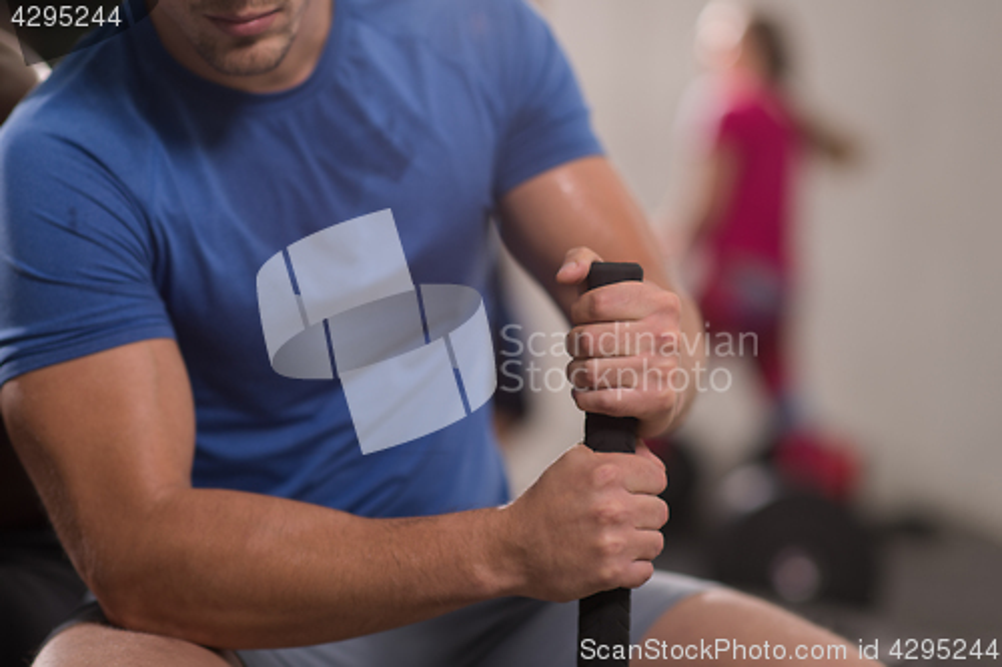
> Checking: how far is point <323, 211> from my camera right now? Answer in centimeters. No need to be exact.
95 centimeters
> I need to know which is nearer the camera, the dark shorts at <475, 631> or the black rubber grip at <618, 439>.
The black rubber grip
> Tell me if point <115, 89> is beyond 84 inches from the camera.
Nope
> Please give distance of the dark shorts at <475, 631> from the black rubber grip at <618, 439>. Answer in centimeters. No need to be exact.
23 centimeters
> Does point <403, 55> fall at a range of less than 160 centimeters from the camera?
Yep
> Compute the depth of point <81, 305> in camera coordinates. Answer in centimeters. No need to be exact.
93 centimeters
